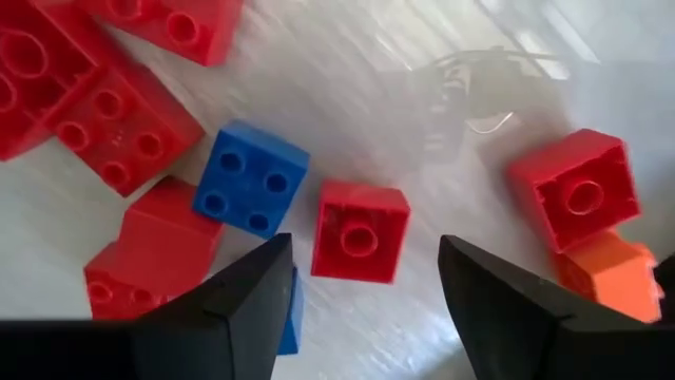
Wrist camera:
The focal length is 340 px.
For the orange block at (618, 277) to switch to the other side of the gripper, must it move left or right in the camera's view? left
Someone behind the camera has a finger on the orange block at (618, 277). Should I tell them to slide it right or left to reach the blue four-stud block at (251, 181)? left
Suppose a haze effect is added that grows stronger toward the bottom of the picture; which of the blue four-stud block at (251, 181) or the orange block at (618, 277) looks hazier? the orange block
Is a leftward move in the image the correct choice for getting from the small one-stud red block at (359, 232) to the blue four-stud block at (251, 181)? yes
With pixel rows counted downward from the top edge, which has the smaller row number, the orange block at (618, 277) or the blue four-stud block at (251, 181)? the blue four-stud block
